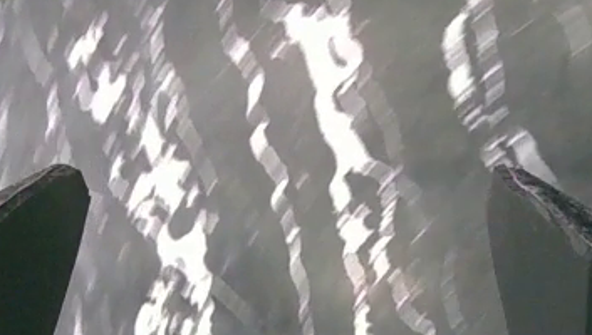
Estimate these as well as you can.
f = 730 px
Q1. Along the viewing direction, how far away is pixel (166, 292), in metres?
A1. about 0.341 m

Q2. Can you measure pixel (562, 97) to pixel (421, 41), in metres?
A2. about 0.049 m

Q3. Pixel (549, 91) — depth, in metres?
A3. about 0.213 m

Q4. Depth of pixel (572, 81) from the viewer, in metres?
A4. about 0.208 m

Q5. What depth does the camera see pixel (126, 298) at, in metres?
A5. about 0.360 m

Q6. What's the depth of pixel (421, 41) in this frame, in metres?
A6. about 0.236 m

Q7. Depth reading at pixel (290, 126), in metres?
A7. about 0.277 m

Q8. Depth to pixel (562, 97), please. Measure in metres.
A8. about 0.211 m

